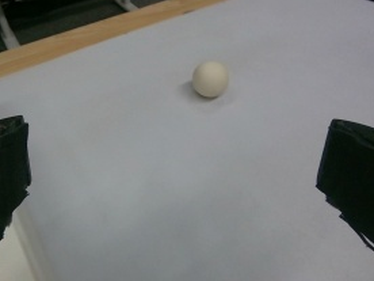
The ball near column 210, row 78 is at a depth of 30.9 centimeters.
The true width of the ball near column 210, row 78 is 3.9 centimeters.
